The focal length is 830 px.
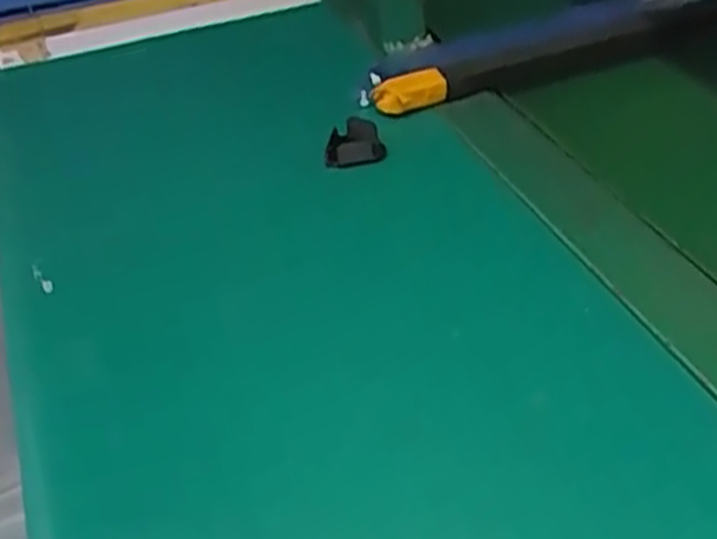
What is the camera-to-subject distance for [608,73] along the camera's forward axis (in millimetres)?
659

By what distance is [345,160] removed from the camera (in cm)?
54.7

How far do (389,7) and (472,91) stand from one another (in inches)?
4.25

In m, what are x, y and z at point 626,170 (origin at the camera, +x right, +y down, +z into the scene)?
(0.244, -0.090, 0.754)

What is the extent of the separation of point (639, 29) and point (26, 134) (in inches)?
22.04

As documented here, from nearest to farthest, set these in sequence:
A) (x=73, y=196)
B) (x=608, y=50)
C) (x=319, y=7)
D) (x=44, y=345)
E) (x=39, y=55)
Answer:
(x=608, y=50), (x=39, y=55), (x=319, y=7), (x=73, y=196), (x=44, y=345)

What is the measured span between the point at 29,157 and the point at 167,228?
19.8 centimetres

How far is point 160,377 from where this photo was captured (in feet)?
3.776

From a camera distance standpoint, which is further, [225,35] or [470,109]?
[225,35]

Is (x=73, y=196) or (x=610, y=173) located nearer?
(x=610, y=173)

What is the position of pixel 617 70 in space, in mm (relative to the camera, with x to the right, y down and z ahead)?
(205, -158, 659)

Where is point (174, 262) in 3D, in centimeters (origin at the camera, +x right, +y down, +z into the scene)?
(-22.4, -0.8, 101.3)

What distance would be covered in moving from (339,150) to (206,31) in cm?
26.9

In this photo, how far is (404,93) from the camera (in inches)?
23.12

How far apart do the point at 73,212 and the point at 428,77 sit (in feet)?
1.661

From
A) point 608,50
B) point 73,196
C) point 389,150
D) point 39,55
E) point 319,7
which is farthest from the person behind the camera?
point 73,196

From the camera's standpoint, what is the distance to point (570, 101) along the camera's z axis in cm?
66.0

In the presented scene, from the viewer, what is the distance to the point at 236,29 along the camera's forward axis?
2.539ft

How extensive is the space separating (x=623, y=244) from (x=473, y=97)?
0.180 m

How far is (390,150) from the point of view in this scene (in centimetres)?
55.9

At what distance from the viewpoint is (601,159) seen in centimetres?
73.2

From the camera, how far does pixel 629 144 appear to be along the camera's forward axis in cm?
73.0

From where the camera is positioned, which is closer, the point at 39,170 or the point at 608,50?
the point at 608,50
